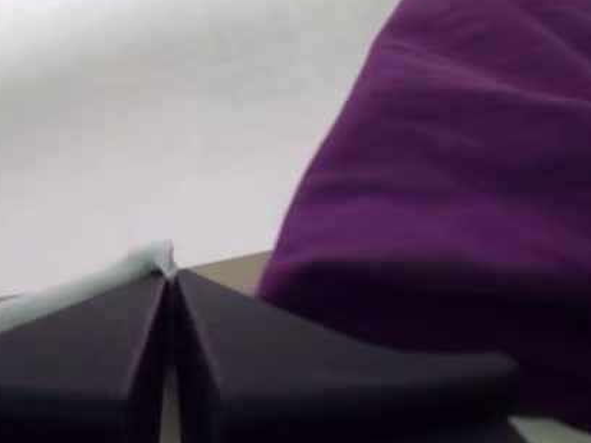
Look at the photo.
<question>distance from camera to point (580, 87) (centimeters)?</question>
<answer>11.2</answer>
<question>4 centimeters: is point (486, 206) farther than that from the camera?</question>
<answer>Yes.</answer>
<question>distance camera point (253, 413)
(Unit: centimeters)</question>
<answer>4.0</answer>
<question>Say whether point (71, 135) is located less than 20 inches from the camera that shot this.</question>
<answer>Yes.</answer>
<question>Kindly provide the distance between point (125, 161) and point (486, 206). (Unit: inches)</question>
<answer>11.7</answer>
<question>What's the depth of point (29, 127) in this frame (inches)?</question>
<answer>12.3</answer>
